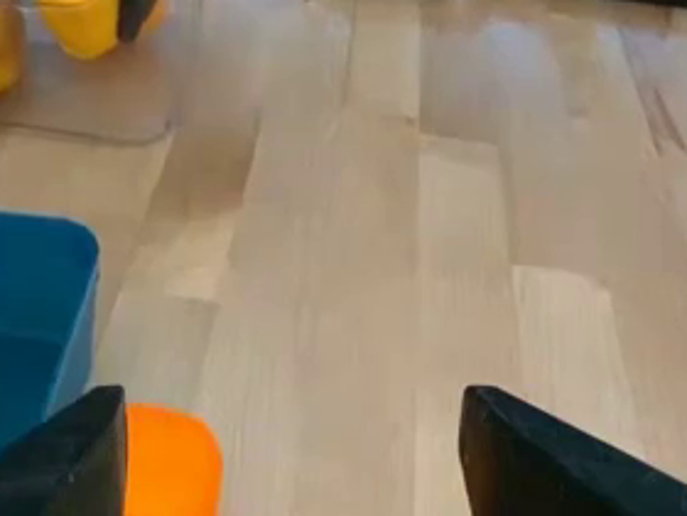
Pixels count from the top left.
Prompt: Depth reading at pixel 430,183?
Response: Around 18.2in.

Prompt: From pixel 658,460, how far is pixel 420,477?
Response: Around 4.1in.

Prompt: Give me the depth of pixel 658,460.
Response: Around 14.0in.

